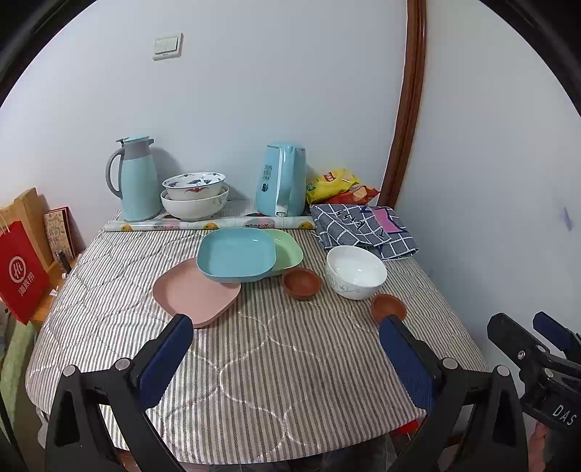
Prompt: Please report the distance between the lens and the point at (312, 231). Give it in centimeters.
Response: 59.7 centimeters.

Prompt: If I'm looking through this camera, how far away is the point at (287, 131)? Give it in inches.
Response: 24.4 inches.

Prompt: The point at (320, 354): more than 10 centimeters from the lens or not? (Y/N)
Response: Y.

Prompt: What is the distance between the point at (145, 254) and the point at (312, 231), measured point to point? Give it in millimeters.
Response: 428 millimeters.

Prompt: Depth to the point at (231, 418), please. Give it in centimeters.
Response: 21.7 centimeters.

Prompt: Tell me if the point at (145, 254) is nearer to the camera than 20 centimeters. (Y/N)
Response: N.

